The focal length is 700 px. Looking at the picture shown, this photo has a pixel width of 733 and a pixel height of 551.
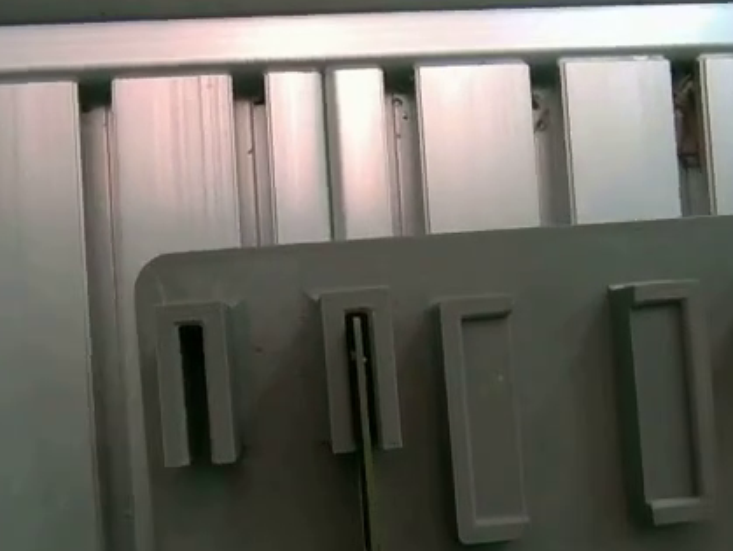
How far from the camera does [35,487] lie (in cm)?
16.7

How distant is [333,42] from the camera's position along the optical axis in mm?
188

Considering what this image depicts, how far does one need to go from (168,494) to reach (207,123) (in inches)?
3.73

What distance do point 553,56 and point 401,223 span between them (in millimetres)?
62

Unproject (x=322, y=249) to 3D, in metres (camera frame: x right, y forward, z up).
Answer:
(-0.011, 0.173, 0.006)

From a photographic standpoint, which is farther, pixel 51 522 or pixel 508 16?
pixel 508 16

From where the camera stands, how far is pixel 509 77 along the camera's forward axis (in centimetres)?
19.2

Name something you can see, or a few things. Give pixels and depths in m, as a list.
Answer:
- slatted aluminium table [20, 347]: 0.171 m

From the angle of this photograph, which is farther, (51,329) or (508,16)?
(508,16)

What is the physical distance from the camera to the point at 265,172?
0.607ft

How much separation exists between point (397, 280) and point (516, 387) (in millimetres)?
40

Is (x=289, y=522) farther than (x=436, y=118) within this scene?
No

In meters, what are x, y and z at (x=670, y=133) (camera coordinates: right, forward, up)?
(0.082, 0.195, 0.038)

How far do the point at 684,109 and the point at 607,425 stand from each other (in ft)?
0.30

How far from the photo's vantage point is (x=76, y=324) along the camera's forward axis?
0.567ft

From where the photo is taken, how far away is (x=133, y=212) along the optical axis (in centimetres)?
17.7

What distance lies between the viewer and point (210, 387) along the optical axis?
0.15 m

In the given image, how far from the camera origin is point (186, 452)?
146 mm
